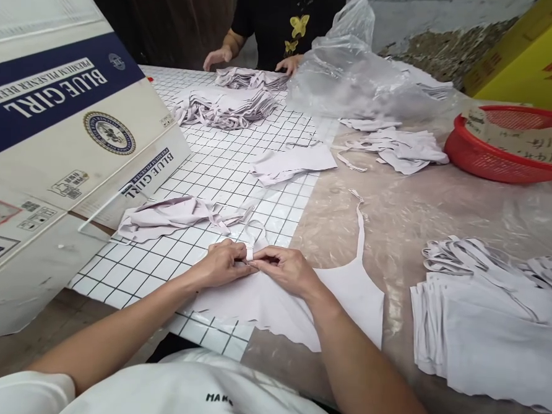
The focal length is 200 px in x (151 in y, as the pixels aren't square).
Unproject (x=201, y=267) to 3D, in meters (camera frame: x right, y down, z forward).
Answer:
(-0.116, 0.123, 0.288)

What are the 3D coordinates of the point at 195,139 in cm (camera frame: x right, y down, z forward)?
(-26.2, -28.8, 61.2)

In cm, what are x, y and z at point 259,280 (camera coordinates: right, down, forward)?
(-3.1, 17.3, 34.2)

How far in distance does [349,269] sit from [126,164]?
503 mm

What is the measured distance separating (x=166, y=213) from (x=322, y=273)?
35.9 cm

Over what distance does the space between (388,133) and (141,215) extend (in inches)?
28.01

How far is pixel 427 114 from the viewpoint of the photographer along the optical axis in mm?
683

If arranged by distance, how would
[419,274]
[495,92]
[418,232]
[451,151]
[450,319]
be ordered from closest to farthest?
[450,319] → [419,274] → [418,232] → [451,151] → [495,92]

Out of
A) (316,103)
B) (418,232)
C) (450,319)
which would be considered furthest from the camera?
(316,103)

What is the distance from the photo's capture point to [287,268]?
0.999ft

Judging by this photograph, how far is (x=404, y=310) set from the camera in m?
0.343

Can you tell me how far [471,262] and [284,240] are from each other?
0.292 m

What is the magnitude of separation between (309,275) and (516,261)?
39.1 centimetres

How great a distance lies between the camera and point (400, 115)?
0.692m

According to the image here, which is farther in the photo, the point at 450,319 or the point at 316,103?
the point at 316,103

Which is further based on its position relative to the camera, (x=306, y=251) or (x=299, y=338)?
(x=306, y=251)

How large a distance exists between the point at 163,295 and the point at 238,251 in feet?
0.441

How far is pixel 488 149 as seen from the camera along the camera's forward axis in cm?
47.6

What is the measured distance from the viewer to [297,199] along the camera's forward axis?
0.473 metres

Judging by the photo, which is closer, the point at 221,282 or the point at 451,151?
the point at 221,282

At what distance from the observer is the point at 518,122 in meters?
0.599

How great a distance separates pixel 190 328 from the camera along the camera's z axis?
293 millimetres

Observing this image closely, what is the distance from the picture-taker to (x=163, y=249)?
37.3cm
